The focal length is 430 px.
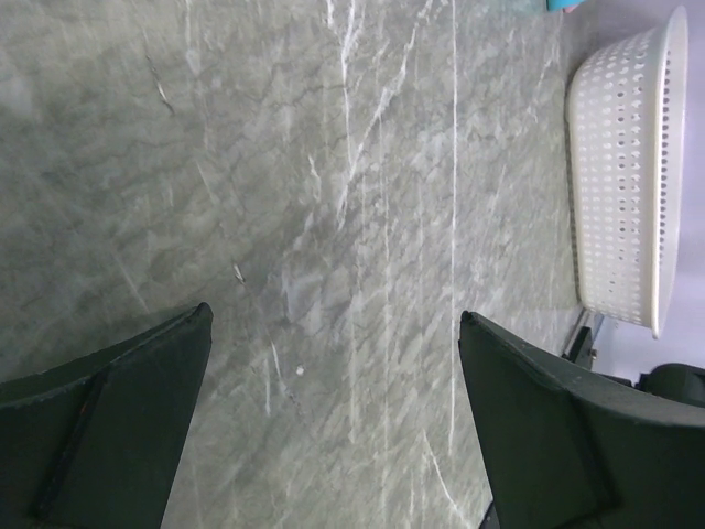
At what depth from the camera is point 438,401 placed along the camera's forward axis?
0.953 feet

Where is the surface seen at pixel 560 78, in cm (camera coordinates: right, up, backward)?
(21.2, 19.1, -43.3)

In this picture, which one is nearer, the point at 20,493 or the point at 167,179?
the point at 20,493

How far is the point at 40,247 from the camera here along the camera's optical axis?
0.115 metres

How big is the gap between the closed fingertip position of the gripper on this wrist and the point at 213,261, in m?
0.048

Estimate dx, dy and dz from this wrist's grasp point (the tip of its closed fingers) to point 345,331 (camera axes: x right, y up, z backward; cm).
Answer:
(0.3, -1.4, -6.2)

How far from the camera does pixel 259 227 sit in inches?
6.64

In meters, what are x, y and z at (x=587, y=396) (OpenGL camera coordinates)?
(0.042, -0.023, -0.076)

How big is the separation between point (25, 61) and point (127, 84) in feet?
0.081

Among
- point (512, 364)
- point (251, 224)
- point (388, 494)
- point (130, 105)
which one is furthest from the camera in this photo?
point (388, 494)

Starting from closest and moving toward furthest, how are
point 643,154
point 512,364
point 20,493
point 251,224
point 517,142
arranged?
point 20,493, point 512,364, point 251,224, point 517,142, point 643,154

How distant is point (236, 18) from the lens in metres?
0.154

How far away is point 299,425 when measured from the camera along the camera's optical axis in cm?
19.3

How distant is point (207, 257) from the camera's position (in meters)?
0.153

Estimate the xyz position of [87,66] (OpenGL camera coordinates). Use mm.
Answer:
(-74, 57, -120)

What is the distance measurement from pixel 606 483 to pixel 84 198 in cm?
13.9

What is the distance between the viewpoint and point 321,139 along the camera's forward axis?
0.623ft

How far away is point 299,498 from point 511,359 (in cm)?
14.2

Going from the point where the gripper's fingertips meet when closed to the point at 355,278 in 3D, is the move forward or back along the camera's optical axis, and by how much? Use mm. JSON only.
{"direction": "forward", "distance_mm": 65}

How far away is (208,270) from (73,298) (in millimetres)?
43

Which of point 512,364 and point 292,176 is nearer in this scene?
point 512,364

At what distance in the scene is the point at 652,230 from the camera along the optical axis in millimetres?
427

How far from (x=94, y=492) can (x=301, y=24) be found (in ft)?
0.571

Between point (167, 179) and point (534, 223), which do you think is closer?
point (167, 179)

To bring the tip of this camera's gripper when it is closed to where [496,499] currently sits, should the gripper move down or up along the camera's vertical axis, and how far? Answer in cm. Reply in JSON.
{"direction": "down", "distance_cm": 4.3}

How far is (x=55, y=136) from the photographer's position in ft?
0.380
